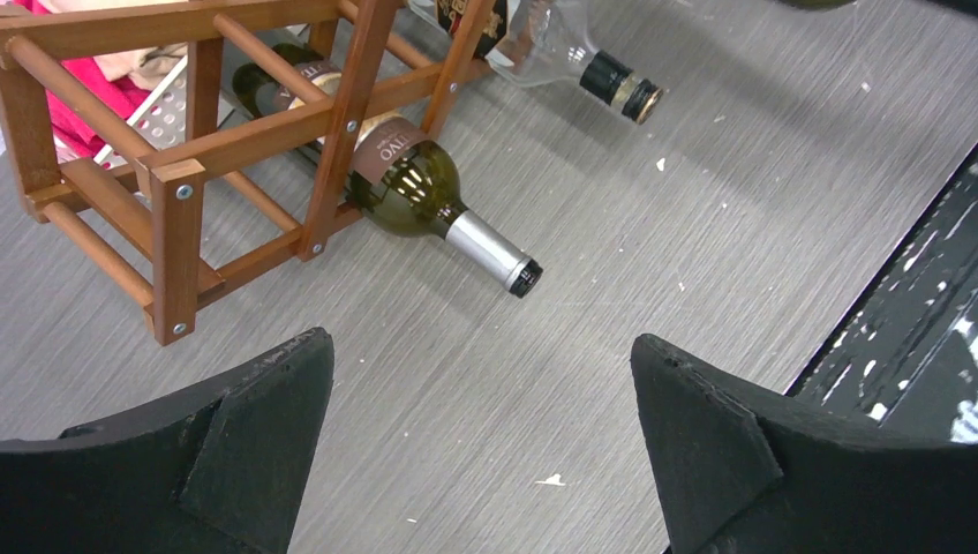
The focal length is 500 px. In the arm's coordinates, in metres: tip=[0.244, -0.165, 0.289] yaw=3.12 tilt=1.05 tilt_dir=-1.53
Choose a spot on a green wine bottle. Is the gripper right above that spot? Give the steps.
Green wine bottle: pixel (401, 185)
Spot straight below the gripper: (520, 357)
Error right in the image ≈ -0.073 m
Error up in the image ≈ 0.111 m
Image right, in the arm's axes = (cos(yaw), sin(yaw)) = (cos(3.12), sin(3.12)) = (-1.000, 0.022)
Image up, in the arm's axes = (-sin(yaw), cos(yaw)) = (-0.022, -1.000)
Move = error right · image right + error up · image up = -0.073 · (-1.000, 0.022) + 0.111 · (-0.022, -1.000) = (0.071, -0.113) m
New position = tip + move = (0.244, -0.165) + (0.071, -0.113) = (0.315, -0.278) m
Length of the move = √(0.071² + (-0.113)²) = 0.133 m
Lined up (within 0.02 m)? 0.133 ≥ 0.02, so no
